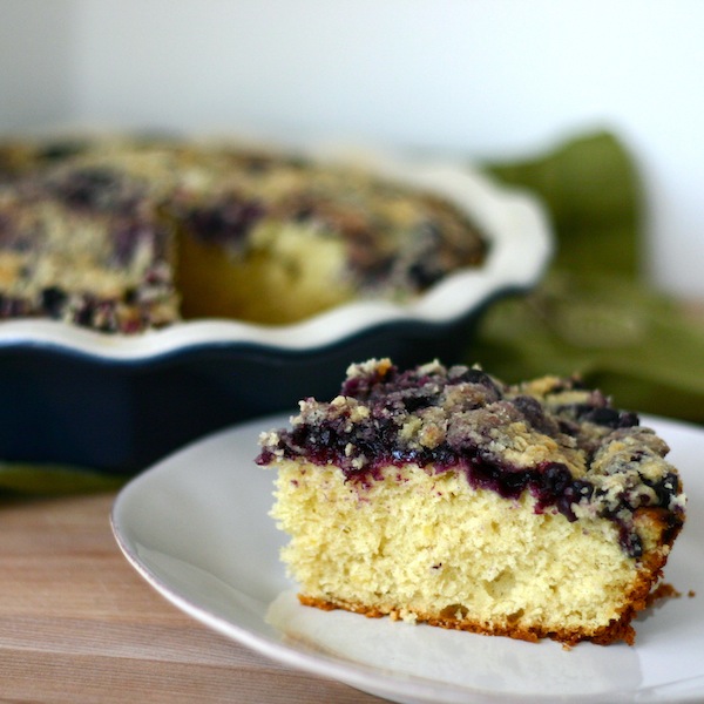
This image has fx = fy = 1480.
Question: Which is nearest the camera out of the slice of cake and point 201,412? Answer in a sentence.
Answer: Comparing the slice of cake and point 201,412, the smaller distance from the camera belongs to the slice of cake.

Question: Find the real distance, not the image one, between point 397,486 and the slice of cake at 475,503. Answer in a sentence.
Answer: The straight-line distance between point 397,486 and the slice of cake at 475,503 is 0.019 m.

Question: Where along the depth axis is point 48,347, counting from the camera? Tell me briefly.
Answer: The depth at point 48,347 is 0.385 m.

